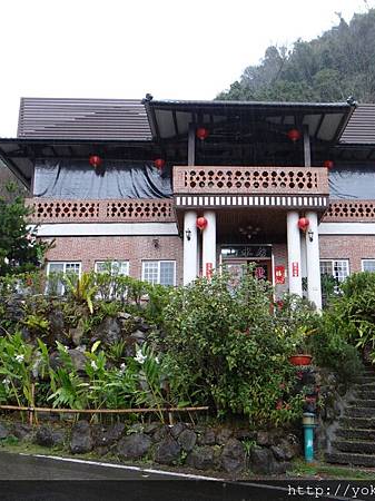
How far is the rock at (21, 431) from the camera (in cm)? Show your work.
Opposite edges: (12, 432), (33, 432)
Physical size ~ 32.1 cm
Size in pixels = 33 - 12 = 21 px
Focal length ~ 510 px
Distance from the camera = focal length * physical size / size in pixels = 510 * 32.1 / 21 = 779.6 cm
